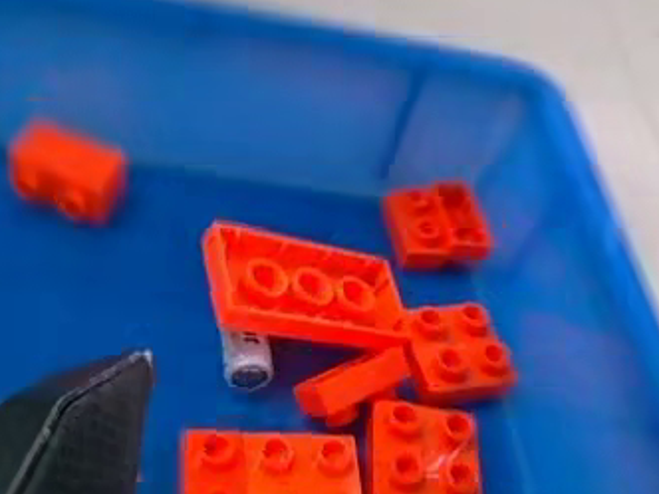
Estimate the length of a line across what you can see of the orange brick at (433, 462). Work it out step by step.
Physical size ≈ 3.1 cm
Opposite edges: (369, 458), (478, 465)
Size in pixels = √((478 - 369)² + (465 - 458)²) = 109 px
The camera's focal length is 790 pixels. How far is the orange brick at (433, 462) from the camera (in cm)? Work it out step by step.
Depth = focal length · physical size / size in pixels = 790 · 3.1 / 109 = 22.5 cm
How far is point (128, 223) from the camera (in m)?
0.251
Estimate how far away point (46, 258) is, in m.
0.235
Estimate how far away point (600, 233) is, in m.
0.221
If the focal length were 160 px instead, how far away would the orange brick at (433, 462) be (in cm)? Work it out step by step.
Depth = focal length · physical size / size in pixels = 160 · 3.1 / 109 = 4.6 cm
